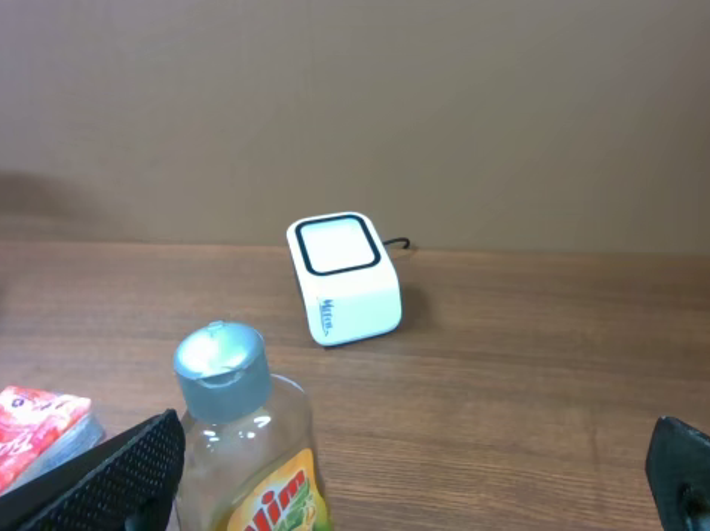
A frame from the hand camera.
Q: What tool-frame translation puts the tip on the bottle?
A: It needs 62 millimetres to the left, 80 millimetres down and 57 millimetres forward.
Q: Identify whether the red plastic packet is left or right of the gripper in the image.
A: Left, judging by the image.
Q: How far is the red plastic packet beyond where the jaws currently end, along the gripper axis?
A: It's 93 millimetres.
